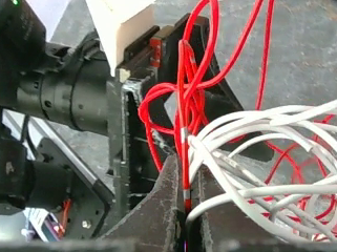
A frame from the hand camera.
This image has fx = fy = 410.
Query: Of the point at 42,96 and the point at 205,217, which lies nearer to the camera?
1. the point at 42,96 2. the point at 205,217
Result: 2
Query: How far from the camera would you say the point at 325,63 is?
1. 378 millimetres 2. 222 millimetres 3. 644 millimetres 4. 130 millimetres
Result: 1
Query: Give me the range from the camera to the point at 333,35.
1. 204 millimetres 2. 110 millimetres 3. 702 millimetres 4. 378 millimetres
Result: 4
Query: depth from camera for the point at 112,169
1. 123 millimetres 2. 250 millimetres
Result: 2
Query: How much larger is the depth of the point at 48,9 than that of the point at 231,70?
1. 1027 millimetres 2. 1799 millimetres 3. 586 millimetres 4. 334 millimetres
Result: 4
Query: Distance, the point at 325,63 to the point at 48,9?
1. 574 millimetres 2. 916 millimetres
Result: 1
